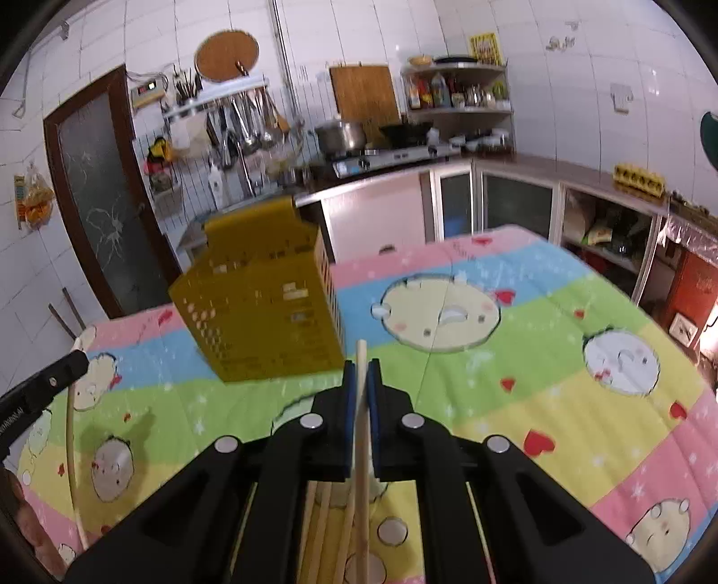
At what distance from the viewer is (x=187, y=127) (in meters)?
0.964

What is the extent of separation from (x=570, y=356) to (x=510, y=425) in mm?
100

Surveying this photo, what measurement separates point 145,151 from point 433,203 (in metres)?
1.604

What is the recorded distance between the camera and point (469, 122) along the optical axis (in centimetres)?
168.7

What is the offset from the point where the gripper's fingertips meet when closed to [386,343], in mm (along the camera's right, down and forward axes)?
(27, 16, 163)

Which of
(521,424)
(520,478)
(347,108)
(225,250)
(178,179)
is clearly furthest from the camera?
(347,108)

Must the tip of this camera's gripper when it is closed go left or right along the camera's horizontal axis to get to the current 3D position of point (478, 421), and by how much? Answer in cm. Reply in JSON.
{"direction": "right", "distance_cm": 9.4}

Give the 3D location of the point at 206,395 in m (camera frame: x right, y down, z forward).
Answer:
(-0.173, 0.114, 0.264)

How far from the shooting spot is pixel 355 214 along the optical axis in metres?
1.226

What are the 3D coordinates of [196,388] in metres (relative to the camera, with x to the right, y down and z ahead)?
(-0.194, 0.110, 0.273)

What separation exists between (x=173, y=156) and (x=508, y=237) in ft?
4.821

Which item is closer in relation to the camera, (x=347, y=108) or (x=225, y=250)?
(x=225, y=250)

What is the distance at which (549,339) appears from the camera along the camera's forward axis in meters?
0.233

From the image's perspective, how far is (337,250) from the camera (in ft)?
4.032

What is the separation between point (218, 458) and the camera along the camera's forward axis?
5.3 cm

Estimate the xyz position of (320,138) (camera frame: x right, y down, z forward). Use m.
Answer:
(-0.195, -0.765, 1.192)

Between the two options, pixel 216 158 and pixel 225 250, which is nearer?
pixel 225 250

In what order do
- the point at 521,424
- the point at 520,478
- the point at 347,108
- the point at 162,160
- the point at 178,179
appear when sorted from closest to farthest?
the point at 520,478 < the point at 521,424 < the point at 162,160 < the point at 178,179 < the point at 347,108

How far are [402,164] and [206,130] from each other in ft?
3.331

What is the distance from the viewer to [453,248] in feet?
1.387

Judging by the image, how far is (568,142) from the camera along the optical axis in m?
1.147

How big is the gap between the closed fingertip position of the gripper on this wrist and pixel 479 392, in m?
0.140

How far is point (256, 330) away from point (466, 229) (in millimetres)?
1551

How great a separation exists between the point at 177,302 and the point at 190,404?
0.123 metres

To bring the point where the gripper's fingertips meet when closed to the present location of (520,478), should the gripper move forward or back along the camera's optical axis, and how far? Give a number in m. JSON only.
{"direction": "back", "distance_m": 0.083}

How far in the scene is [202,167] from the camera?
121.4 cm

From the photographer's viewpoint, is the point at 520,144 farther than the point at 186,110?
Yes
